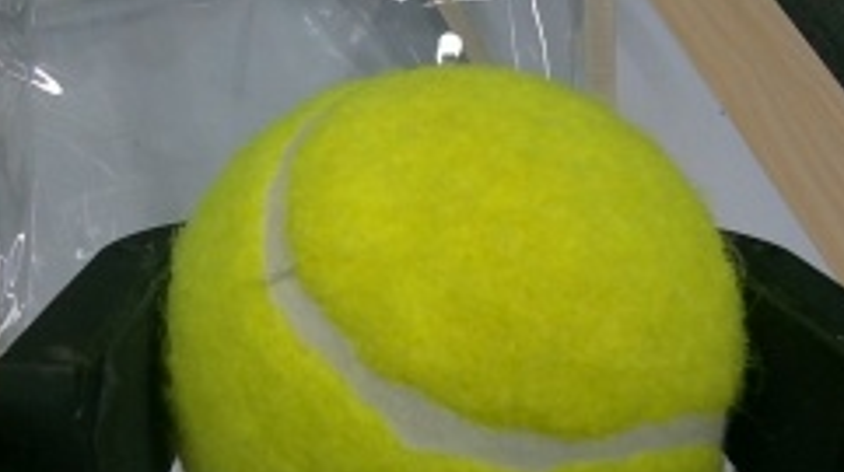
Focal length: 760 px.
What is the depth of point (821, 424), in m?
0.072
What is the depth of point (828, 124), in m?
0.412
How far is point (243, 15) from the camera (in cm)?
37.9
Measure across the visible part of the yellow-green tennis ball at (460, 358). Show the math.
Physical span ≈ 5.8 cm
Opposite edges: (169, 358), (740, 358)
Span in pixels = 740 − 169 = 571 px
